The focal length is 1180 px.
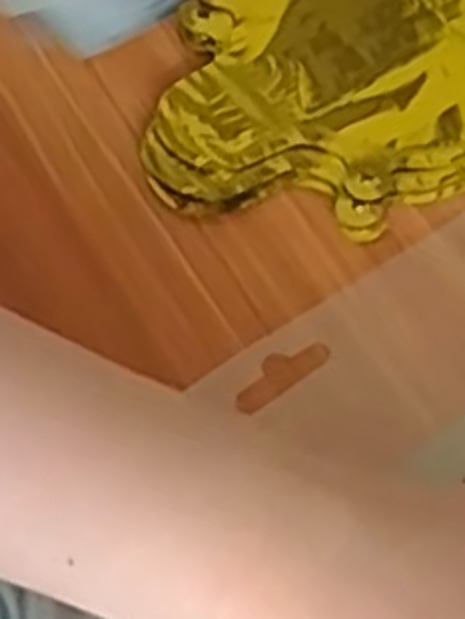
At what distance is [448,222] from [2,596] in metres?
0.212

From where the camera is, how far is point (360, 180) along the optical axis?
38.0 centimetres

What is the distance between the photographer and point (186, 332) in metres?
0.365

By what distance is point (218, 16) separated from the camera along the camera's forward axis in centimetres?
40.8

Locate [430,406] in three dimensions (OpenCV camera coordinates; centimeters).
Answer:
(5.9, 2.8, 35.2)

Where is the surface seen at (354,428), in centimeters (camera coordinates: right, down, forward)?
(3.6, 3.4, 34.8)

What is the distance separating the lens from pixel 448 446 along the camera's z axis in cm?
34.6

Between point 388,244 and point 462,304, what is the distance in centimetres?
3.0

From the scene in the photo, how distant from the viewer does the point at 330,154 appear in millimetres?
386

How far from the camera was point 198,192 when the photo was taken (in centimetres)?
37.8

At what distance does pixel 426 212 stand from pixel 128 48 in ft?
0.387

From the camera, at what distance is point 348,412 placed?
349mm

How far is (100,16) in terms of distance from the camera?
406 mm

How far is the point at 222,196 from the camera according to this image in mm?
379

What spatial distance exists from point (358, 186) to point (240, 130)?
0.143ft

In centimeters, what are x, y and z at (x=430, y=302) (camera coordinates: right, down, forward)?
(6.2, -0.2, 36.6)

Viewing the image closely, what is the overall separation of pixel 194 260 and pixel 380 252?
5.9cm

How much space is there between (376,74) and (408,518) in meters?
0.165
